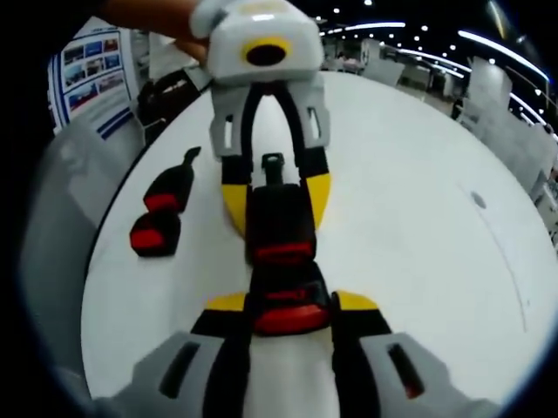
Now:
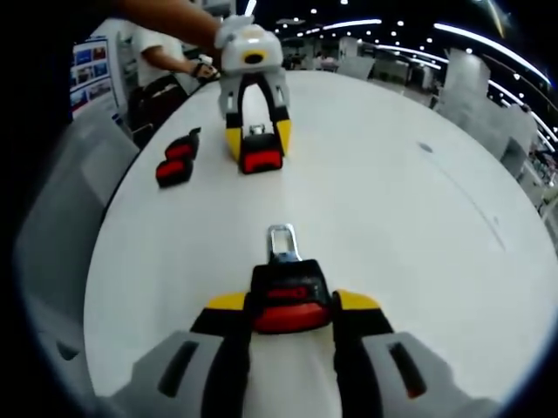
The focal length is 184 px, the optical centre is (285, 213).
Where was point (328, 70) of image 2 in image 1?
[350, 72]
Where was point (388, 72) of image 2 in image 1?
[410, 77]
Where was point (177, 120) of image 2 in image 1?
[178, 129]
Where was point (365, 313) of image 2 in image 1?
on the gripper
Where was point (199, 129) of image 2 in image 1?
[198, 150]
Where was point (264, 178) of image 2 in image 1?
hidden
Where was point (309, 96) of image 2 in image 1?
[339, 106]
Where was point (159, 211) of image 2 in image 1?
[140, 297]
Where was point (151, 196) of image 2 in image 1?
[130, 264]
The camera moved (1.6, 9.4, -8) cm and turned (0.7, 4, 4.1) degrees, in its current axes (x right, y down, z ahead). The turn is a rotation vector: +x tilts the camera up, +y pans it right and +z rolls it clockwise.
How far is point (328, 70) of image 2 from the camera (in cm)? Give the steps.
In image 1: (350, 72)
Lens distortion: too large to triangulate
Depth ≈ 391.0 cm
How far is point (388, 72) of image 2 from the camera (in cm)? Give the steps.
In image 1: (410, 77)
Lens distortion: too large to triangulate
Depth ≈ 345.4 cm
